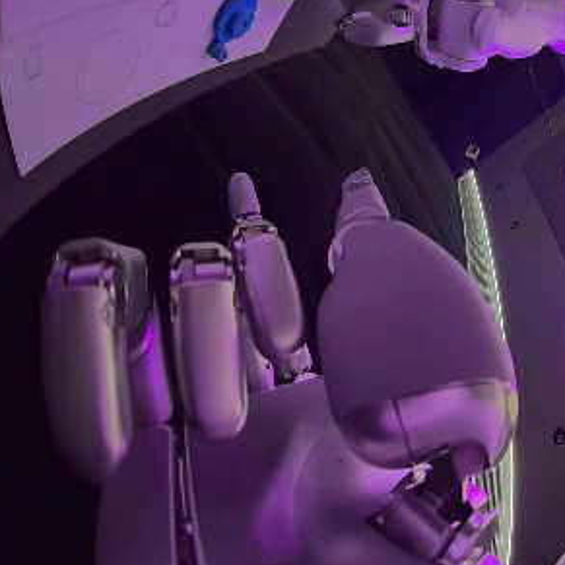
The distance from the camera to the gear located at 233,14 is 9 in.
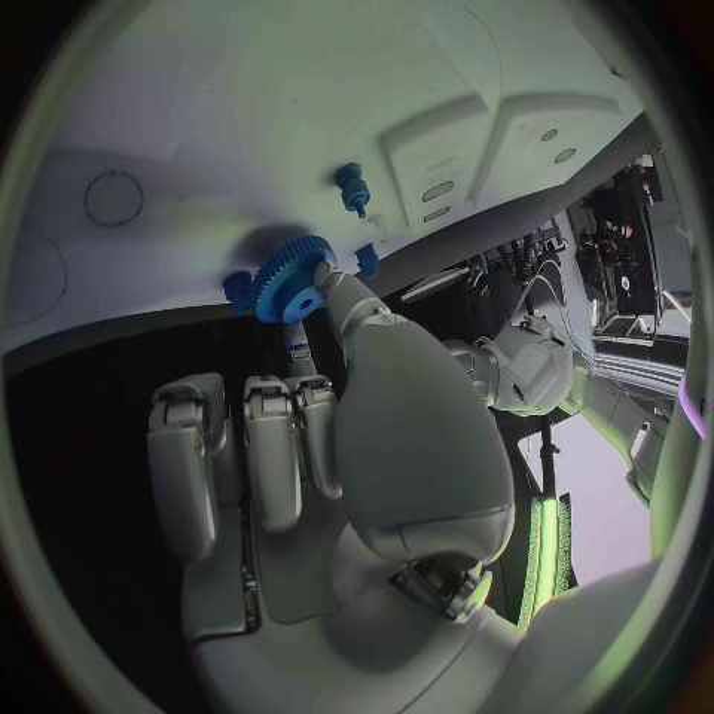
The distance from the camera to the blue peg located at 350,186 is 3 in.
